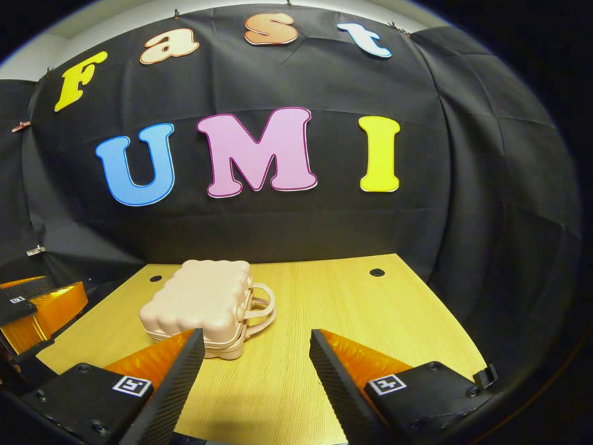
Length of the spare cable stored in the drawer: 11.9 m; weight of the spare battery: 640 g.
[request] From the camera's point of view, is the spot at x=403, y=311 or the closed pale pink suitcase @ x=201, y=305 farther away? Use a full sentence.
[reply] Looking at the closed pale pink suitcase @ x=201, y=305 and the spot at x=403, y=311, the one further back is the spot at x=403, y=311.
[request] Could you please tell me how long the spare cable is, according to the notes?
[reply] The spare cable is 11.9 m long.
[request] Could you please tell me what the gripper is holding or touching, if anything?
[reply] Nothing; it's empty.
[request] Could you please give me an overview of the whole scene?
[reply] A gripper with two black and orange fingers is open above a light wooden table, where a closed, pale pink case with a bumpy edge is resting. Behind the table hangs a black cloth decorated with colourful letters that spell "Fast UMI". The view is rounded at the edges, as if seen through a wide-angle lens.
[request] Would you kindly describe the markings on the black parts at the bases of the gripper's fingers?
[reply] Each one has a small square black-and-white marker on it.
